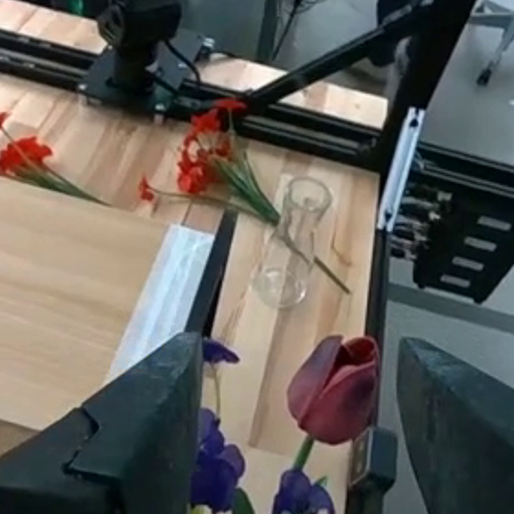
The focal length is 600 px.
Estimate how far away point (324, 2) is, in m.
2.698
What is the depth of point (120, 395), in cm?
7.8
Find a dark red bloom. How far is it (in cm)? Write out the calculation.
Location: (336, 386)
Endpoints: (328, 443), (336, 335)
Size in pixels = sqrt((336 - 328)**2 + (443 - 335)**2) = 108 px
Physical size ~ 4.5 cm
Distance from the camera = focal length * physical size / size in pixels = 600 * 4.5 / 108 = 25.0 cm
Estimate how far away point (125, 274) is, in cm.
45.1
